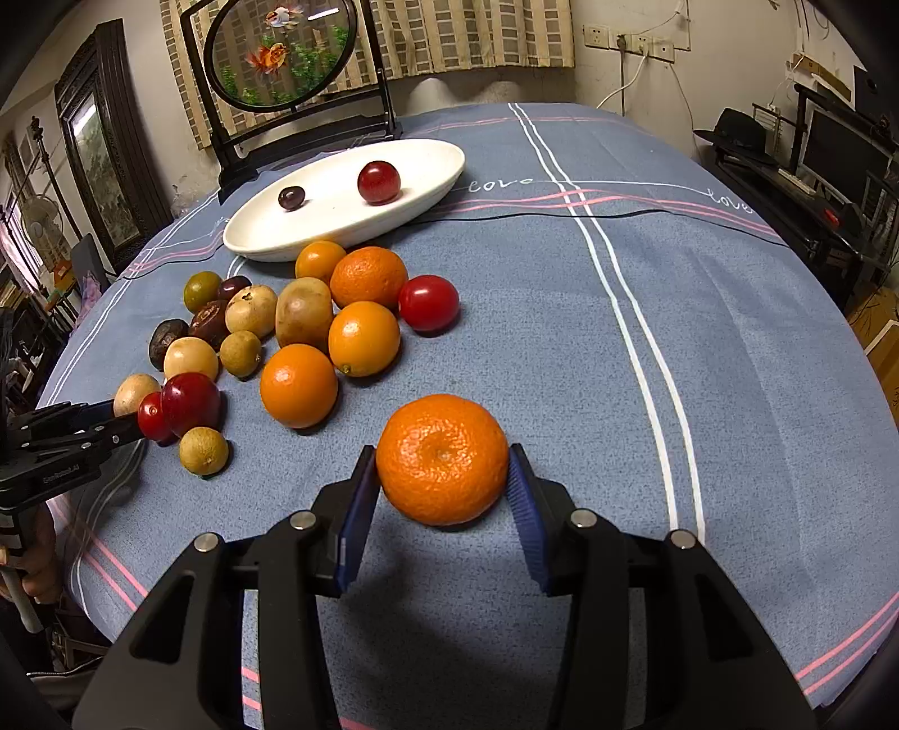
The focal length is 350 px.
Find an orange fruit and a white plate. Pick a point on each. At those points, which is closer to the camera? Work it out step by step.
Orange fruit: at (441, 457), depth ~ 10.5 cm
White plate: at (263, 232), depth ~ 31.4 cm
Depths: 10.5 < 31.4
Closer to the camera: orange fruit
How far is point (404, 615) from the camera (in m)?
0.095
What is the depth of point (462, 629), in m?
0.090
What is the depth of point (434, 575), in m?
0.106
